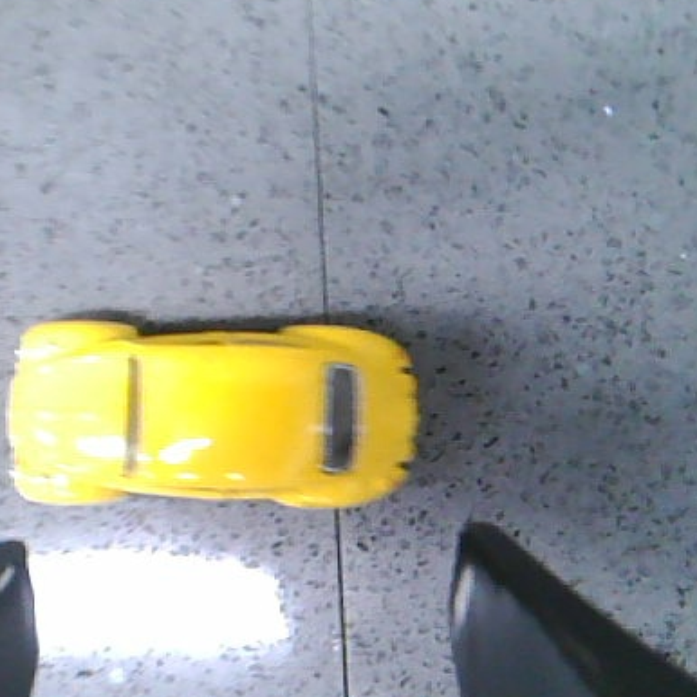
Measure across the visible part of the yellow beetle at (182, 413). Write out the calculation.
Physical span ≈ 10.1 cm
Opposite edges: (9, 411), (415, 417)
Span in pixels = √((415 - 9)² + (417 - 411)²) = 406 px
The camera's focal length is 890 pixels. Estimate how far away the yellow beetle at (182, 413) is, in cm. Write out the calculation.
Depth = focal length × physical span / span in pixels = 890 × 10.1 / 406 = 22.1 cm
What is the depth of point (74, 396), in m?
0.21
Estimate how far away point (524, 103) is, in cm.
24.4
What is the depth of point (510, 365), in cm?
24.1
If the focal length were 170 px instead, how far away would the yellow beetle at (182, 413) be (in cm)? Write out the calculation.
Depth = focal length × physical span / span in pixels = 170 × 10.1 / 406 = 4.2 cm
